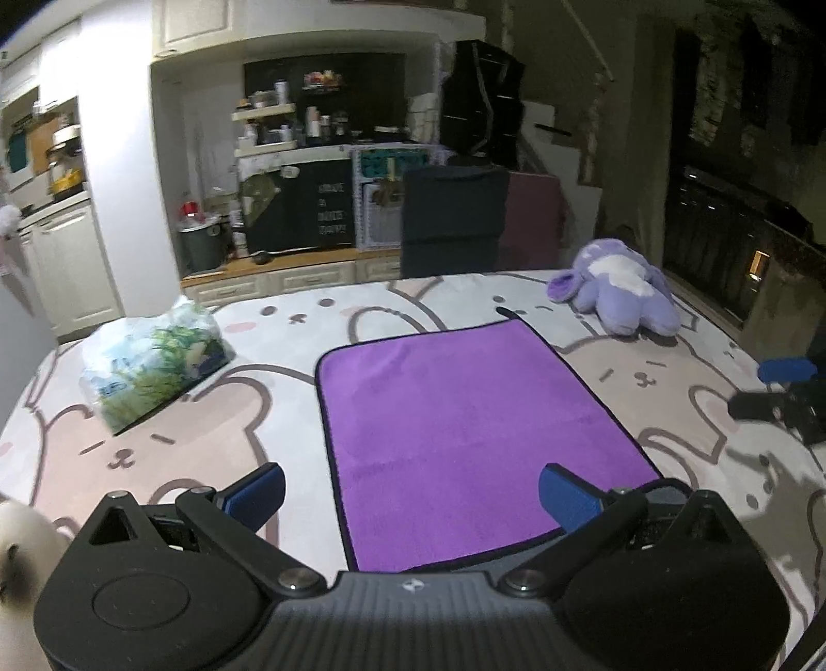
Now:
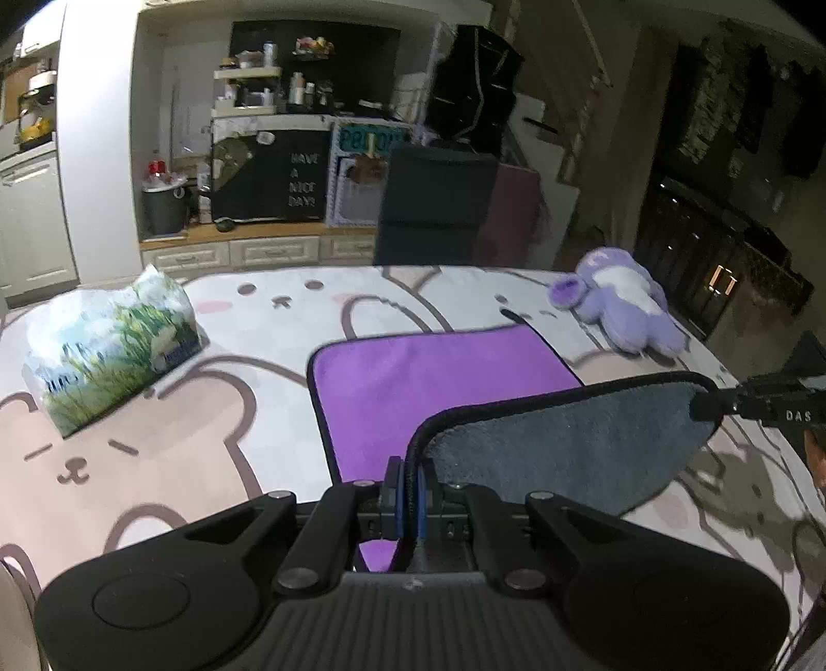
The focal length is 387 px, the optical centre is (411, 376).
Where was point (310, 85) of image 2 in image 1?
[325, 118]
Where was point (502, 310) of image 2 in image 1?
[497, 308]
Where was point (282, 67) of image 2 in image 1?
[295, 103]
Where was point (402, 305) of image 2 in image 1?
[403, 312]
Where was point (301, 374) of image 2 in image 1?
[309, 375]
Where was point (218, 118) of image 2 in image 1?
[242, 158]
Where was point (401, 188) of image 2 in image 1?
[417, 207]
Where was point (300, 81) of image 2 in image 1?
[315, 114]
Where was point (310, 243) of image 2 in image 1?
[345, 269]
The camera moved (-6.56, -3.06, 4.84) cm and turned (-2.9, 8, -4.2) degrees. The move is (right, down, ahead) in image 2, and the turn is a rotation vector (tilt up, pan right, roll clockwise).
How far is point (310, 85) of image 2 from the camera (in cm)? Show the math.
In image 1: (325, 118)
Lens distortion: too large to triangulate
Estimated depth ≈ 140.8 cm
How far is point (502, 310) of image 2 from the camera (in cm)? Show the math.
In image 1: (497, 308)
Lens distortion: small
Without the rotation = (497, 308) rotated by (2.9, -8, 4.2) degrees = (448, 294)
Shift in x = 448 - 502 = -54 px
Pixels from centre = 448 - 411 = 37 px
Depth = (focal length * move right - pixels from centre * move ahead) / shift = (387 * (-6.56) - 37 * 4.84) / (-54) = (-2538.72 - 179.08) / (-54) = -2717.8 / (-54) = 50.3 cm
